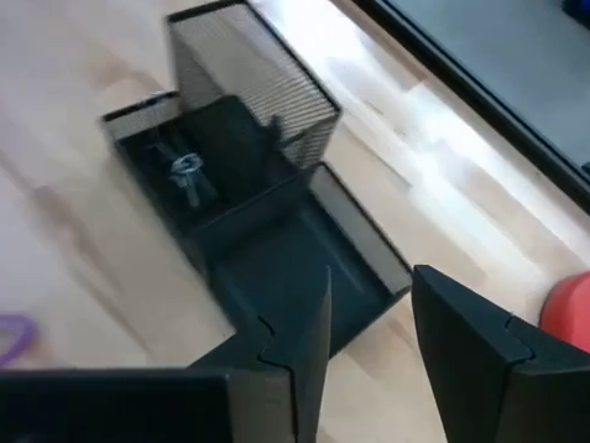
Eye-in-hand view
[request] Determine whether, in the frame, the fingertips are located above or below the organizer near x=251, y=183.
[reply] below
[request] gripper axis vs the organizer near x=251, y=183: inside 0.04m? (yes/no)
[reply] no
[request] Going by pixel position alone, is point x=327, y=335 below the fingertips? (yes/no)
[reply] yes
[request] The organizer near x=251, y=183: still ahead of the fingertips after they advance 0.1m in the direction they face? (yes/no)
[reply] yes
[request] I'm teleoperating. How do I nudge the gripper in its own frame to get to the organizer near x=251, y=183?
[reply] 0.077m to the left; 0.023m down; 0.192m forward
